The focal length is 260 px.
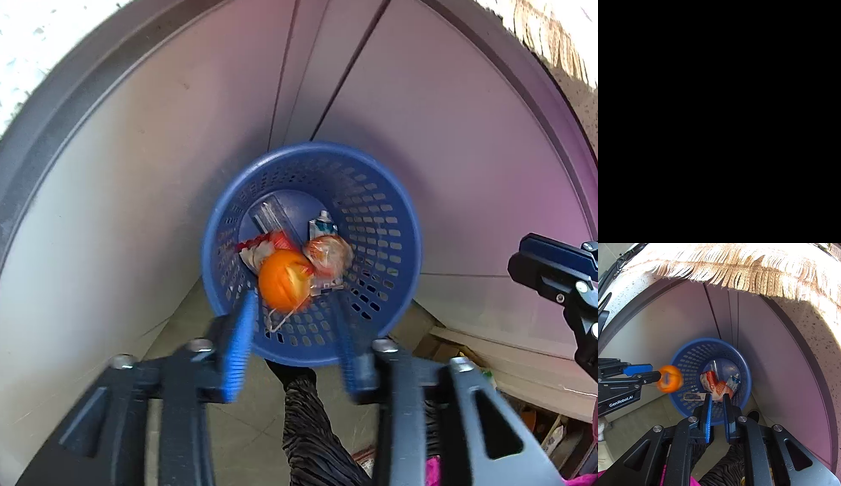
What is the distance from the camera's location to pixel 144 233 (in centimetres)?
20.3

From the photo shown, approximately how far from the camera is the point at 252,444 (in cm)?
75.8

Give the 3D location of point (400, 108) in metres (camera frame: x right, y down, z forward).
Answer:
(0.104, -0.136, 0.228)

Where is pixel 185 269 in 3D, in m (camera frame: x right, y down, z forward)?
(-0.217, 0.051, 0.470)

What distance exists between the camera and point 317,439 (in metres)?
0.395

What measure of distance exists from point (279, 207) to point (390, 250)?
0.229m

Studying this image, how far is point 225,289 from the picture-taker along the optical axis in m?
0.287

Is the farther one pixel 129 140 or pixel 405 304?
pixel 405 304

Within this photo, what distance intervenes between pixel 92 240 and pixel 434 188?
35.4 centimetres

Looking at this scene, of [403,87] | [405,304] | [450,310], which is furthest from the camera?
[450,310]

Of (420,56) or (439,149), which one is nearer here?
(420,56)

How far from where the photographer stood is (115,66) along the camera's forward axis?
0.215ft

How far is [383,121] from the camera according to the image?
263 millimetres

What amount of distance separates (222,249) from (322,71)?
0.240 metres

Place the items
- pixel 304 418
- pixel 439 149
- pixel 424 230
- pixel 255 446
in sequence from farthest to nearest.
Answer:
pixel 255 446, pixel 304 418, pixel 424 230, pixel 439 149

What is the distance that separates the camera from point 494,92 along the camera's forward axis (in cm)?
13.6

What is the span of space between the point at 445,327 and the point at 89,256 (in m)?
0.975

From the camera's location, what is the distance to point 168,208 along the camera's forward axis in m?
0.219

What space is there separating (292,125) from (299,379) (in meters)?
0.658

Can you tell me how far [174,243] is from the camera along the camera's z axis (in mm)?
306

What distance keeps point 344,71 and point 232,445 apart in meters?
1.110

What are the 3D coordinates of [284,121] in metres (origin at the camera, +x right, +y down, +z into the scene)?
(-0.020, -0.180, 0.361)

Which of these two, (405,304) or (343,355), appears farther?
(405,304)
